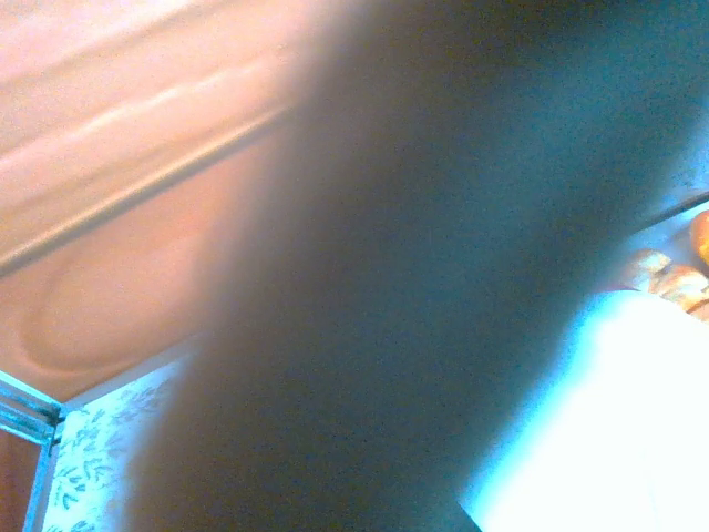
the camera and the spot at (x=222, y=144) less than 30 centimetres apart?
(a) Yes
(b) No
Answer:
b
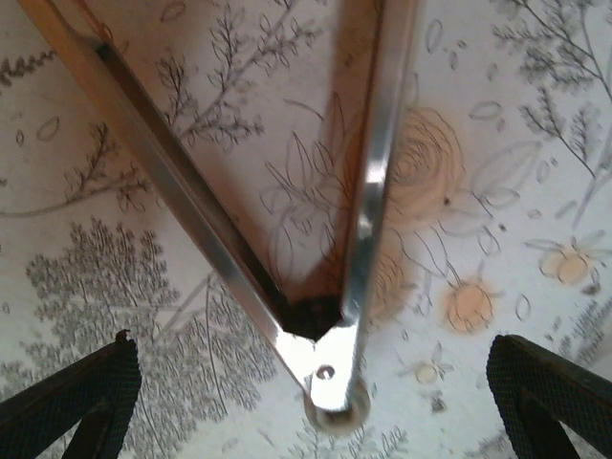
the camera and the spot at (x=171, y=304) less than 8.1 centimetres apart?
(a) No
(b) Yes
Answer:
a
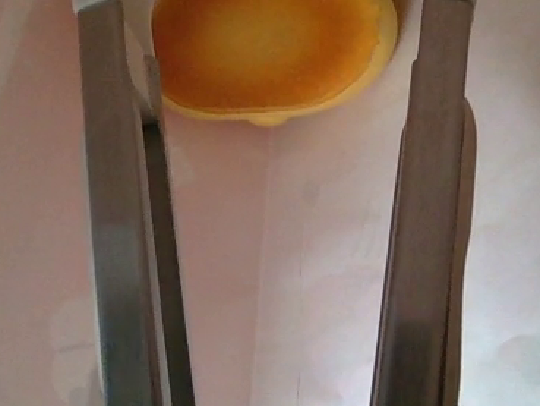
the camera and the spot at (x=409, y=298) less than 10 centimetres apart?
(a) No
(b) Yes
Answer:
b
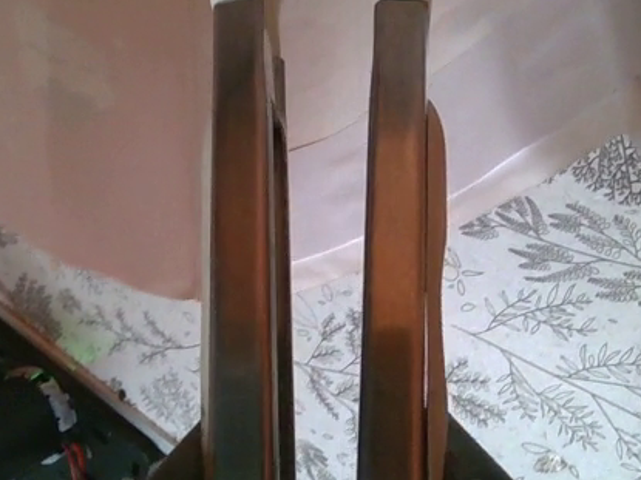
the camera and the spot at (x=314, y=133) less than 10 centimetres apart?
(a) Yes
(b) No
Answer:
b
